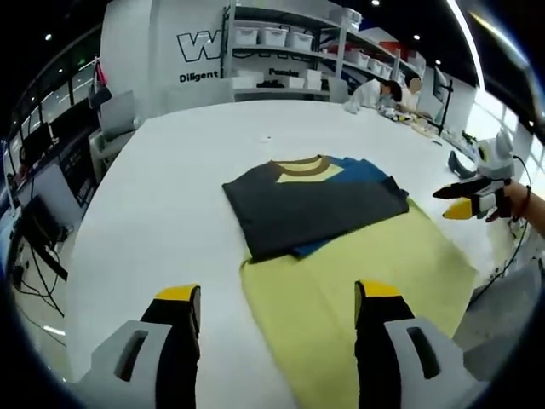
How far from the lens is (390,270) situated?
196 mm

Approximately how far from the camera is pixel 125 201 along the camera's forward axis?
258 mm

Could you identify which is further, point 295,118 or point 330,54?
point 330,54

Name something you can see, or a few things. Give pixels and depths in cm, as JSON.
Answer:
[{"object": "folded shirt", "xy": [315, 204], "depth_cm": 27.4}, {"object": "pale yellow template sheet", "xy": [379, 254], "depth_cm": 21.5}, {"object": "person", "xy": [378, 92], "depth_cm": 136.9}, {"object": "white table", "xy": [163, 213], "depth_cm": 24.6}]

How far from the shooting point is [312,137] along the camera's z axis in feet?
1.639

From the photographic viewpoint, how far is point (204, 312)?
5.97 inches

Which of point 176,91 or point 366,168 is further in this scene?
point 176,91

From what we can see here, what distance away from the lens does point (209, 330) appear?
0.454 feet

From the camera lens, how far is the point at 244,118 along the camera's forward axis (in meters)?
0.618

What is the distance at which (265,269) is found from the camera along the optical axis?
19.6 centimetres

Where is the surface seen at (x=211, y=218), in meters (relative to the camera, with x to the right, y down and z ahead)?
(-0.093, 0.019, 0.247)

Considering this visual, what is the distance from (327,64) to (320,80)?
0.705 meters

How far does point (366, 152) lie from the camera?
0.462m

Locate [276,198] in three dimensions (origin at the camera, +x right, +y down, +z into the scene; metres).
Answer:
(-0.001, -0.011, 0.281)

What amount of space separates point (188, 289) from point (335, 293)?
6.08 inches

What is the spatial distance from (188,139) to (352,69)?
3438 millimetres

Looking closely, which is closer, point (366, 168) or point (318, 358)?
point (318, 358)

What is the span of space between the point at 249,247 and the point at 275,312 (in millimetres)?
81
